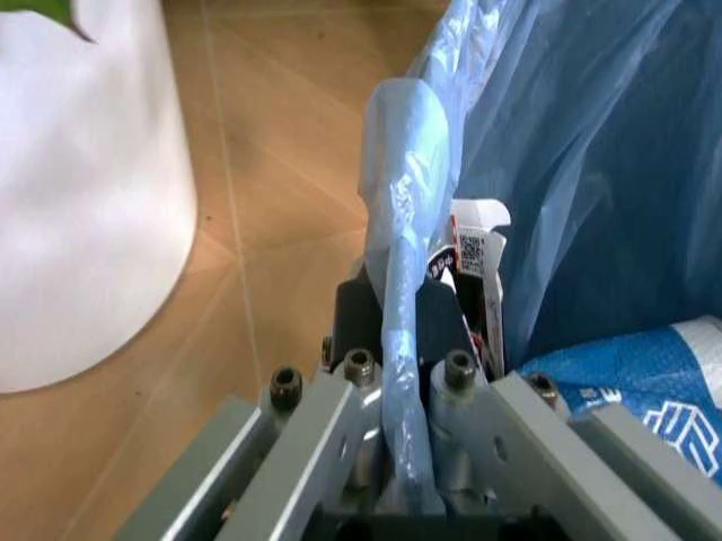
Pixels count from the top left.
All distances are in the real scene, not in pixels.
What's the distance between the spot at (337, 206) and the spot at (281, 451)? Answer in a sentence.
The spot at (337, 206) and the spot at (281, 451) sit about 51.1 centimeters from each other.
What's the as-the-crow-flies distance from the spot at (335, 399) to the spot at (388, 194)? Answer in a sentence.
Measured point to point, the spot at (335, 399) and the spot at (388, 194) are 4.8 centimeters apart.
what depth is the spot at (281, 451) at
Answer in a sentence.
The distance from the camera to the spot at (281, 451) comes out to 7.0 centimeters.
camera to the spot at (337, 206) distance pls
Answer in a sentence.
The range from the camera to the spot at (337, 206) is 57.1 centimeters.
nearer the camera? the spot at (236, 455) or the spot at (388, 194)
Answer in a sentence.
Of the spot at (236, 455) and the spot at (388, 194), the lower depth value goes to the spot at (236, 455).
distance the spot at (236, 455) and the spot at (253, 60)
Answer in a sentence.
A string stretched from the spot at (236, 455) to the spot at (253, 60) would measure 67.9 centimeters.
